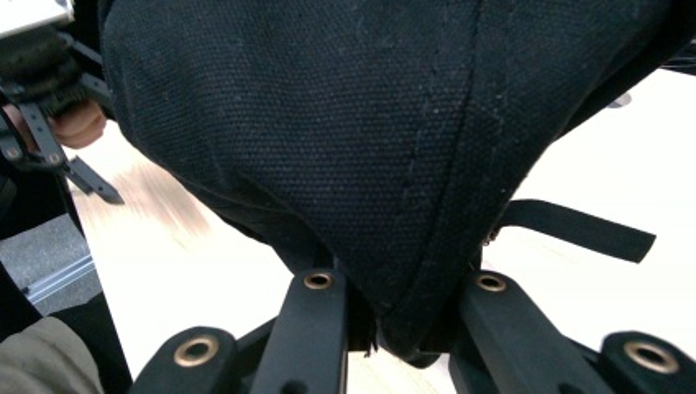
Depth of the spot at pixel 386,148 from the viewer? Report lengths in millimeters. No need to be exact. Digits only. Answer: 56
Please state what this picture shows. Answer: The picture shows a close view of a black gripper grasping a dark fabric item above a pale work surface.
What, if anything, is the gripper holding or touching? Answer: The gripper is pinching a dark, woven fabric item between its jaws.
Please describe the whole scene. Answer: A dark, stitched fabric item fills much of the view and is gripped by black jaws with brass-coloured rings at their joints, while a dark strap extends to the right. Beneath it is a brightly lit, pale surface with a light wood appearance. At the left, a hand is visible beside another black gripper-like device, with a grey floor area below.
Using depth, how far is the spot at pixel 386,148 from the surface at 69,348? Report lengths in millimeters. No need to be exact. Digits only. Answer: 453
